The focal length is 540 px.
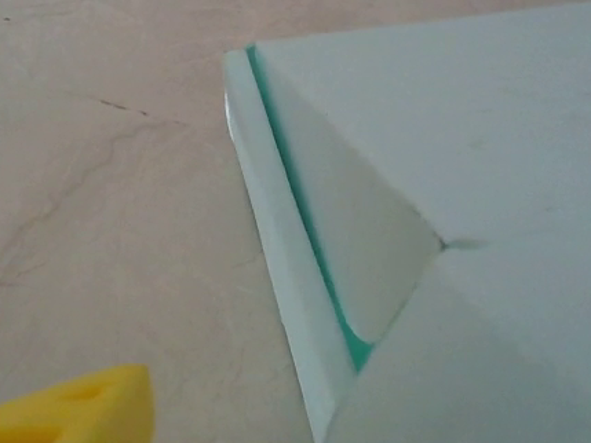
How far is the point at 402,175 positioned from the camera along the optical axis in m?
0.085

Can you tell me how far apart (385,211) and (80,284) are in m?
0.099

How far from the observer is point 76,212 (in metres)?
0.160

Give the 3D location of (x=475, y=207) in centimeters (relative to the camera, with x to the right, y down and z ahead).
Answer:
(2.6, -0.2, 7.8)

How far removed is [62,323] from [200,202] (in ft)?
0.169

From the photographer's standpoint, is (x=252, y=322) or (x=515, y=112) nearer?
(x=515, y=112)

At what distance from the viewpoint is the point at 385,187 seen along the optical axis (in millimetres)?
85

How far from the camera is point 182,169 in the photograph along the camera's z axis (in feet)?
0.561

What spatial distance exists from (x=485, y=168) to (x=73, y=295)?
4.45 inches

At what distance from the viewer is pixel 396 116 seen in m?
0.102

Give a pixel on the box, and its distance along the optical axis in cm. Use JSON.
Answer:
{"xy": [511, 215], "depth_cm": 7.7}

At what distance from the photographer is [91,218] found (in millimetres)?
159

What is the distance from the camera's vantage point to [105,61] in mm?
190

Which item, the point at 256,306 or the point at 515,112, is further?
the point at 256,306

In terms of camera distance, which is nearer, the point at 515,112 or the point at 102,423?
the point at 102,423

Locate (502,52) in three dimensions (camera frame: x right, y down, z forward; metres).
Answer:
(0.050, -0.041, 0.128)

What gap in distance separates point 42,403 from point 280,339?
79 millimetres

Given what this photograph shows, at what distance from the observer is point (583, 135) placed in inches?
3.80
